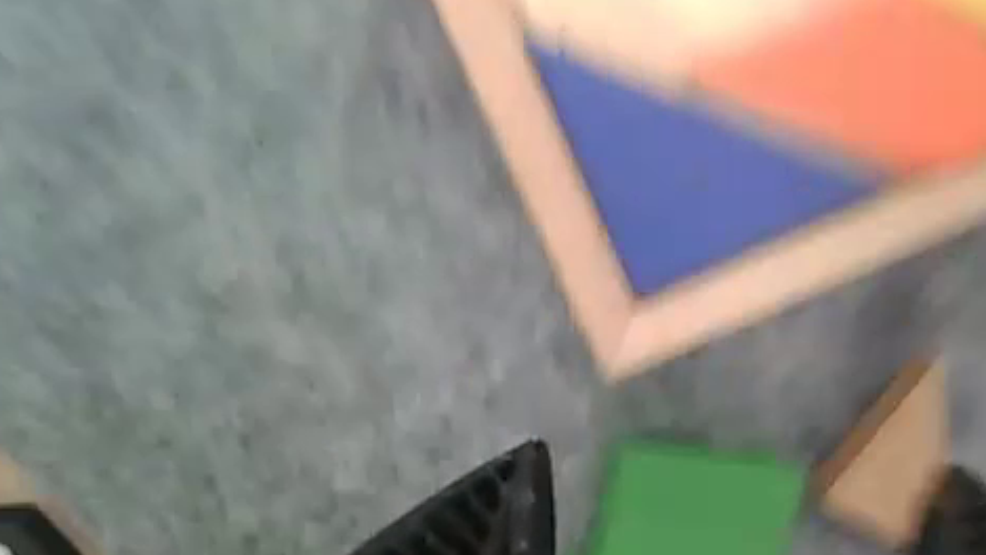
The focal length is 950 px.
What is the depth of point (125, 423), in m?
0.159
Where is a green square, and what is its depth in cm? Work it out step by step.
Pixel: (690, 537)
Edges: (592, 527), (788, 554)
Span in the image = √((788 - 592)² + (554 - 527)²) = 198 px
True span ≈ 3.9 cm
Distance = focal length × true span / span in the image = 950 × 3.9 / 198 = 18.7 cm
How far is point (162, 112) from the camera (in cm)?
14.7
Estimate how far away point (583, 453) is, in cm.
17.5
